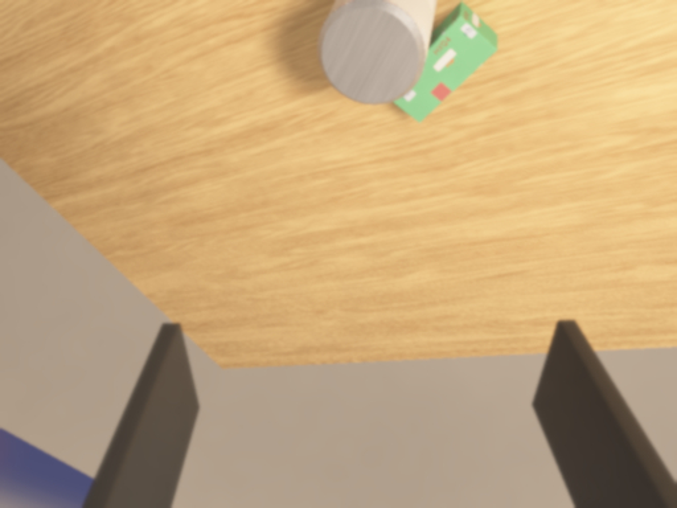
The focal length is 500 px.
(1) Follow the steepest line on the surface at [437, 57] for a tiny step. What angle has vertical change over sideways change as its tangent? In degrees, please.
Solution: 0
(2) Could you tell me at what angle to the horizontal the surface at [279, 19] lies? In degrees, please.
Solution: 0
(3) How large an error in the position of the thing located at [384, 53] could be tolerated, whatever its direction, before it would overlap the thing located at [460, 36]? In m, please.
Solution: 0.009
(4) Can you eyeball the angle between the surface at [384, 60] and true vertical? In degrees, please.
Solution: 90
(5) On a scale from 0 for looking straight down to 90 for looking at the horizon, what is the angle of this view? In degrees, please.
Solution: 49
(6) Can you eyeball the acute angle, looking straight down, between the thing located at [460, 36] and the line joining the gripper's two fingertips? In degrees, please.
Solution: 54
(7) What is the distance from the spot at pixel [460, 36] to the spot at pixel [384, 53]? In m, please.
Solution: 0.097
